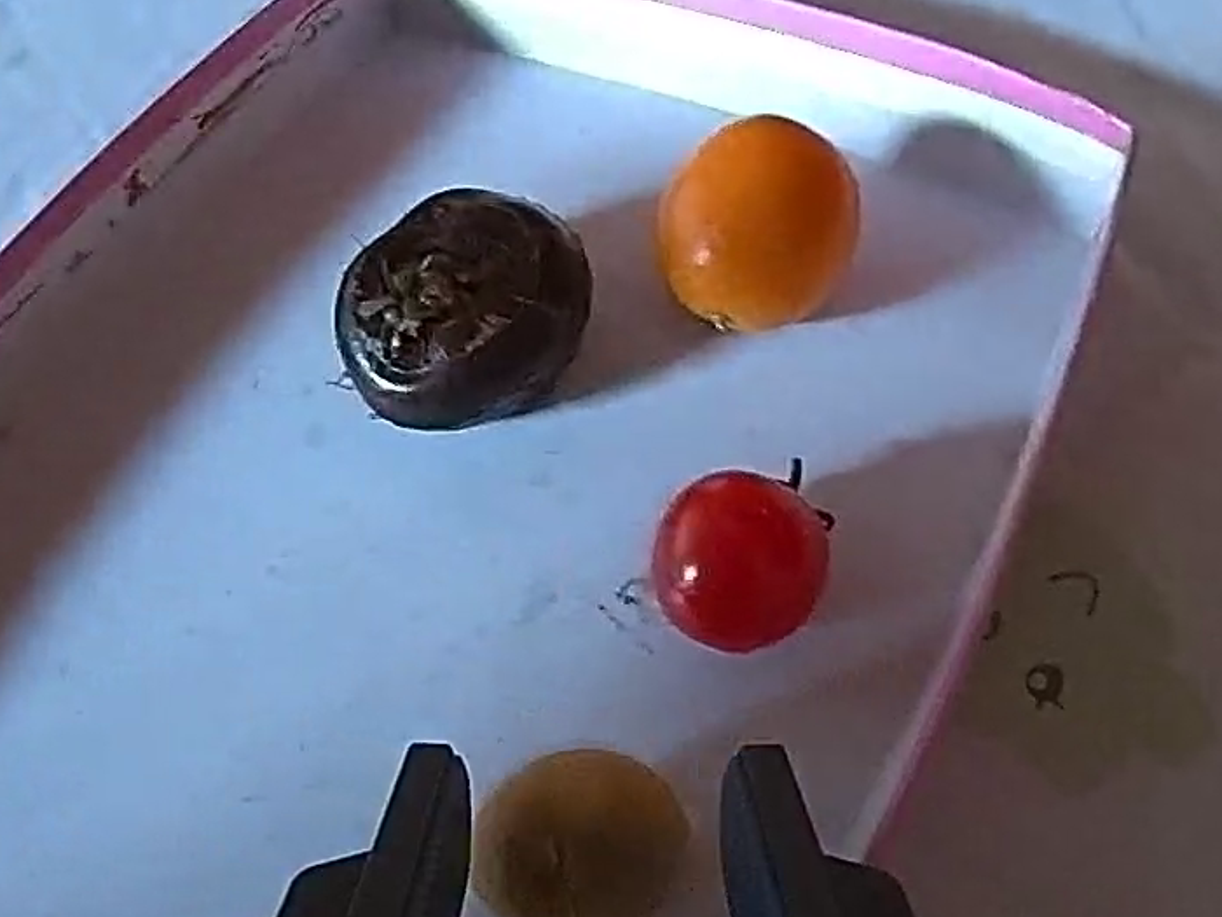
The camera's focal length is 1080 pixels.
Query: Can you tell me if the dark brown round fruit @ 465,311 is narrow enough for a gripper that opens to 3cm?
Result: No.
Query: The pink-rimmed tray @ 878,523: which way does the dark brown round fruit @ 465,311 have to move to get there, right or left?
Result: right
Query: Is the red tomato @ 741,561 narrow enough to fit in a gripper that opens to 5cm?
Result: Yes.
